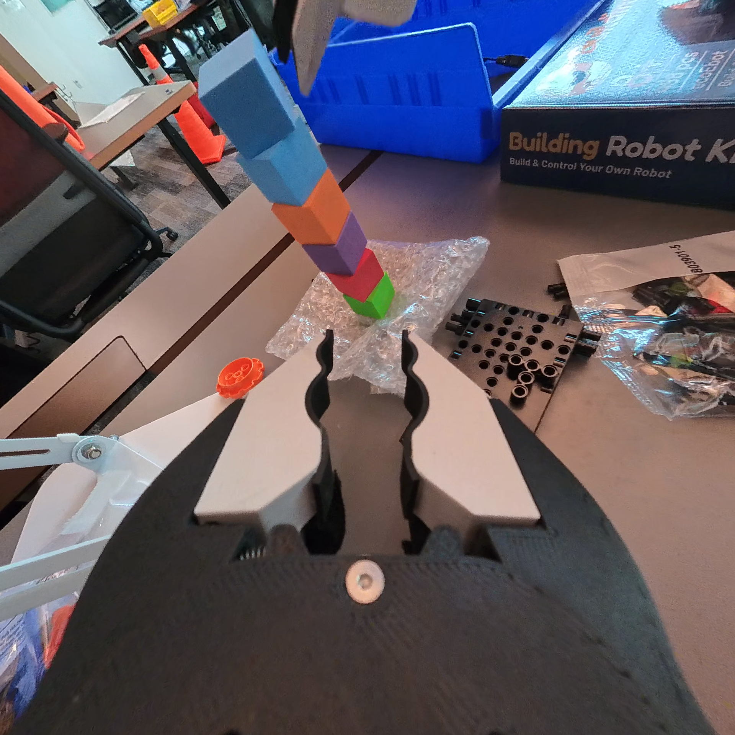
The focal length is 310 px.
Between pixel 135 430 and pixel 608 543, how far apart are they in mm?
322

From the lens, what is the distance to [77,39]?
14.121 feet

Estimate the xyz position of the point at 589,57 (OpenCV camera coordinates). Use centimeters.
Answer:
(16.3, -22.7, 22.6)

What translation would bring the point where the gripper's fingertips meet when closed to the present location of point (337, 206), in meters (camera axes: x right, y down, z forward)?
(-0.016, -0.069, 0.010)

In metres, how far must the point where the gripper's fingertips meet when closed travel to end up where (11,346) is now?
2.016

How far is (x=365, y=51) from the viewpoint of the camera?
0.274 m

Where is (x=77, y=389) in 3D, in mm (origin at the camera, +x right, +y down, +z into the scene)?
(-313, 23, 332)

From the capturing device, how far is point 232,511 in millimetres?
63

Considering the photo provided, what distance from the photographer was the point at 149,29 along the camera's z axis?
3159 millimetres

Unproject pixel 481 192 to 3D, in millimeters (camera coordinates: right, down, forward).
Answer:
(103, -158, 279)

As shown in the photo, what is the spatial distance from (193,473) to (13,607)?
0.389ft

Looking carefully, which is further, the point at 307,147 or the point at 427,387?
the point at 307,147

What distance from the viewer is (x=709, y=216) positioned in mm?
197

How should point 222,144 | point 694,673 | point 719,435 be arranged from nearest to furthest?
point 694,673 → point 719,435 → point 222,144

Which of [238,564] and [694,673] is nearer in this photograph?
[238,564]

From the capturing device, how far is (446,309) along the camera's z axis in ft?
0.665

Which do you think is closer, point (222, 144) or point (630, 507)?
point (630, 507)

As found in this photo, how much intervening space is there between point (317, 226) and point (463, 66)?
0.200 meters

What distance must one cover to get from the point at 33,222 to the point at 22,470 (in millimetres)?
1009

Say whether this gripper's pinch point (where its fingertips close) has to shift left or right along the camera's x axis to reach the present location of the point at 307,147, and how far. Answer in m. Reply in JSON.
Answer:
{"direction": "left", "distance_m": 0.027}

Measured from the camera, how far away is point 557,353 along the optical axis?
0.162 metres

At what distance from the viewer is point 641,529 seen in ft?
0.447

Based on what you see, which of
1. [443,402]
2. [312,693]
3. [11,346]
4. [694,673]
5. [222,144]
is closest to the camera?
[312,693]

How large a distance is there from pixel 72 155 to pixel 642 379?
1.367m

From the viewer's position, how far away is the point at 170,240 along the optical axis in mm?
2169

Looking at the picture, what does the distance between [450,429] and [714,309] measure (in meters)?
0.184

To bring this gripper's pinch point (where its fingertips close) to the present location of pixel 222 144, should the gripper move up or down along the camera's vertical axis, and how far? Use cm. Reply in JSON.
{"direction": "up", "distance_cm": 189.5}
